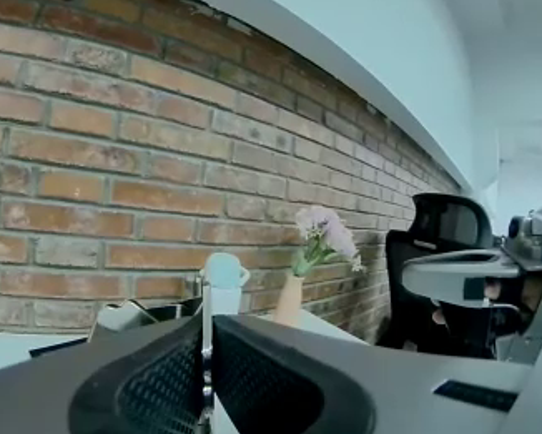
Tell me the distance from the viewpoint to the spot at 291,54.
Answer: The depth is 23.6 in.
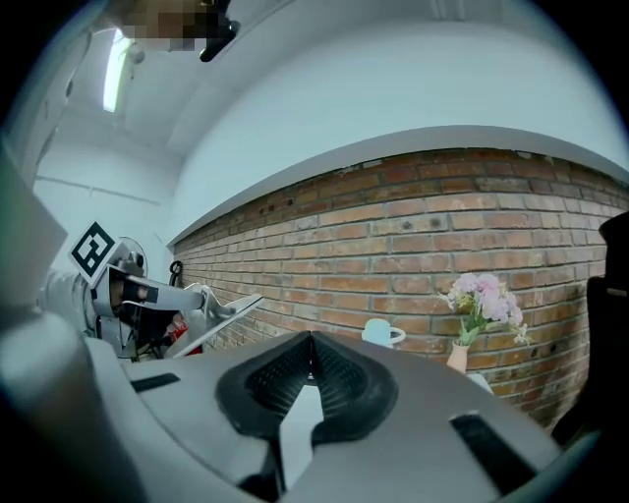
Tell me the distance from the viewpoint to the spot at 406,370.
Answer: The depth is 2.1 in.
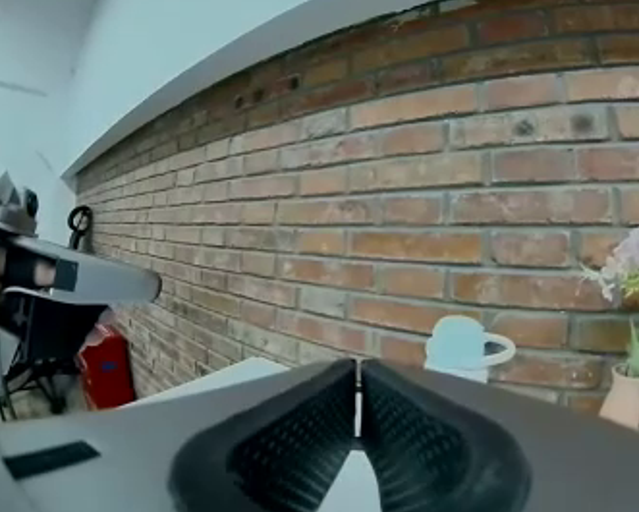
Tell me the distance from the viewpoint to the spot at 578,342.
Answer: The depth is 12.0 in.
